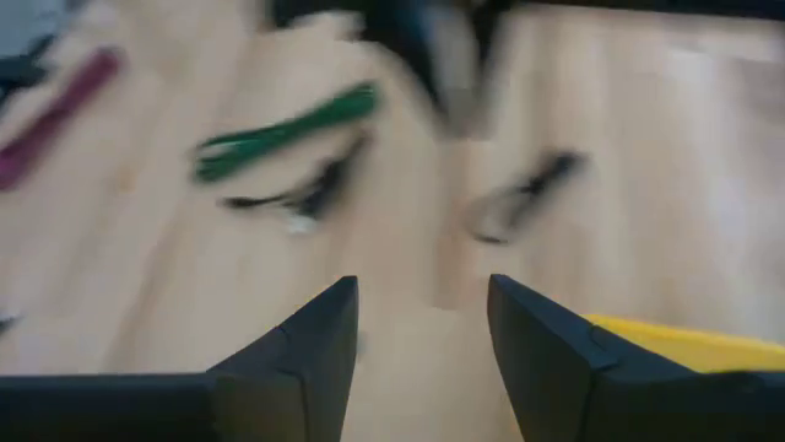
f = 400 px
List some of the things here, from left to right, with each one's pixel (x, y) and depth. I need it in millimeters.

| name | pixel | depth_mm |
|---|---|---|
| dark pink stick | [84, 90] | 358 |
| green cable bundle | [218, 157] | 319 |
| black cable | [309, 201] | 295 |
| black cable | [512, 205] | 305 |
| yellow container | [698, 351] | 212 |

